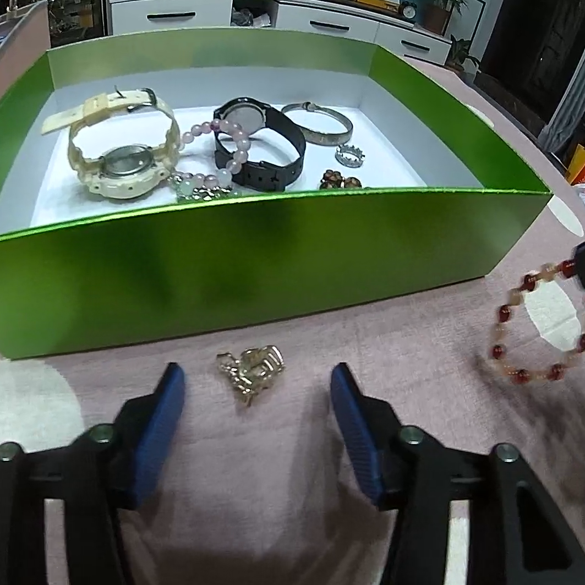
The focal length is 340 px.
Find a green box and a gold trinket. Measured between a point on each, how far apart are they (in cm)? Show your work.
Green box: pixel (201, 259), depth ~ 10.0 cm
Gold trinket: pixel (252, 369), depth ~ 12.6 cm
Offset in the image plane ~ 4.3 cm
Depth offset = 12.6 - 10.0 = 2.6 cm
Distance = sqrt(offset in the image plane**2 + depth offset**2) = sqrt(4.3**2 + 2.6**2) = 5.0 cm
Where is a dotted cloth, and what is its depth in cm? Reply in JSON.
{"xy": [311, 331], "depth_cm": 15.0}
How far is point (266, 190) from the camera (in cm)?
19.6
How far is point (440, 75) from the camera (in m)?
0.448
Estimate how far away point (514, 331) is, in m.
0.161
